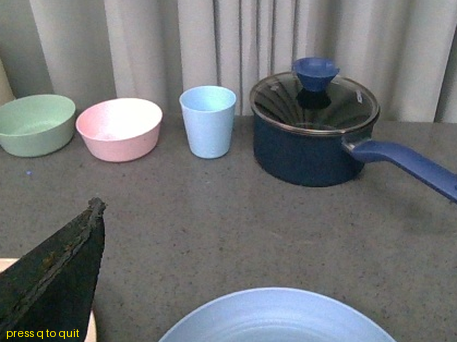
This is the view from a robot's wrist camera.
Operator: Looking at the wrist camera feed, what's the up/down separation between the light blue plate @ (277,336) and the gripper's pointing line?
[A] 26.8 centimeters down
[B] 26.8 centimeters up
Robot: [A] 26.8 centimeters down
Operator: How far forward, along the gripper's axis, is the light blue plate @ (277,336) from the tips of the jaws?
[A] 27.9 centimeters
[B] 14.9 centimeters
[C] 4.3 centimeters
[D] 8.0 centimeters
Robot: [B] 14.9 centimeters
